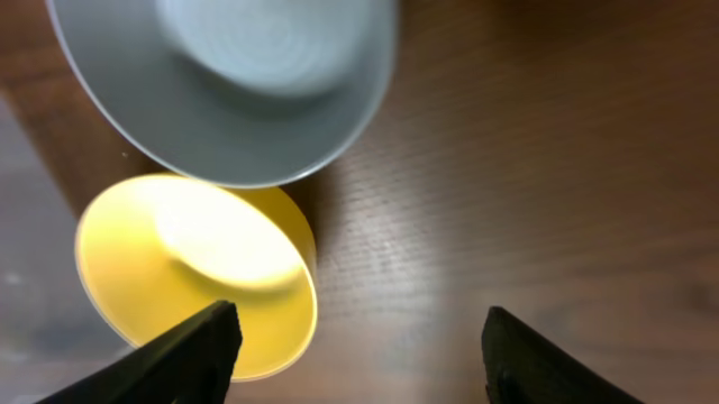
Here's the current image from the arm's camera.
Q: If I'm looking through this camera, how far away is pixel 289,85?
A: Estimated at 16.8 cm.
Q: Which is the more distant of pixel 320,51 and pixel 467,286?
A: My answer is pixel 467,286.
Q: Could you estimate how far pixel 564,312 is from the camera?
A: 20.4 cm from the camera.
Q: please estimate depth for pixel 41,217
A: The depth is 22.1 cm.
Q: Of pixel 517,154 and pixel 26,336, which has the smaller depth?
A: That would be pixel 517,154.
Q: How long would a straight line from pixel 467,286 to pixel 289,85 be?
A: About 14.3 cm.
